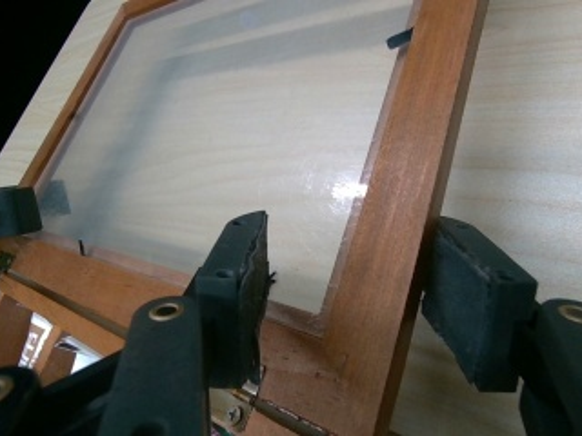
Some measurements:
How far back is point (388, 198) relative to point (522, 364), as seen by the camera, in centimetres?
=> 2.4 cm
I want to know how far the rail near (410, 164) is from the camera. Use centimetres.
=> 9.0 cm
In terms of distance from the camera, does point (113, 344) exceed point (337, 200)?
=> no
Is point (482, 71) farther from the camera than point (268, 369), or is it the other way around?
=> point (482, 71)
How far is point (575, 80) from me, looking through this camera, in centimetres?
=> 12.9 cm
